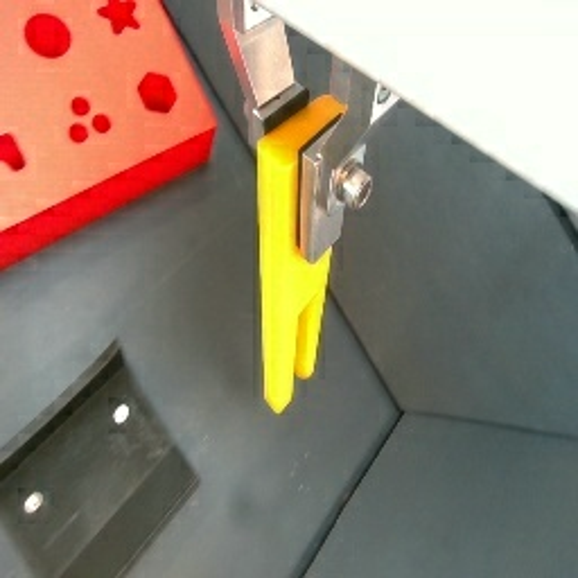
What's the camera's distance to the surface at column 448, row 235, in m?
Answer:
The camera is separated from the surface at column 448, row 235 by 0.355 meters.
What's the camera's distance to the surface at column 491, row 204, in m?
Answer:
The camera is separated from the surface at column 491, row 204 by 0.338 meters.
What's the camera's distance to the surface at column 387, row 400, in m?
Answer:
The camera is separated from the surface at column 387, row 400 by 0.410 meters.
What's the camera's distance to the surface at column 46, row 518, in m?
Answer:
The camera is separated from the surface at column 46, row 518 by 0.270 meters.
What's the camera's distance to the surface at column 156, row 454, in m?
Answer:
The camera is separated from the surface at column 156, row 454 by 0.307 meters.
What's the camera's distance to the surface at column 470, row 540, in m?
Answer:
The camera is separated from the surface at column 470, row 540 by 0.316 meters.
